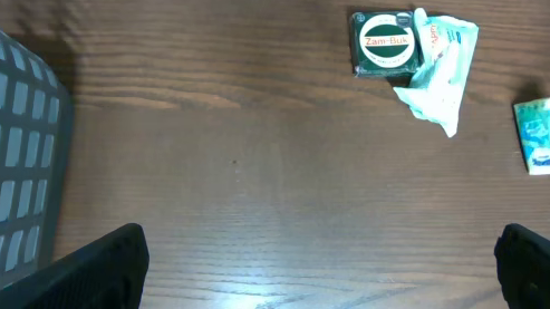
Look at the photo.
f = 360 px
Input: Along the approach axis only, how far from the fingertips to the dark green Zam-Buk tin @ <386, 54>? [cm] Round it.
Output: 28 centimetres
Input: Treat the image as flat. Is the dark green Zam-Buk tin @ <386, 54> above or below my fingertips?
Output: above
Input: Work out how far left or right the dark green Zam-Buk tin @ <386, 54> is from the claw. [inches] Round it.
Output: right 3 inches
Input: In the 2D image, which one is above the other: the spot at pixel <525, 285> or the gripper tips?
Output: the gripper tips
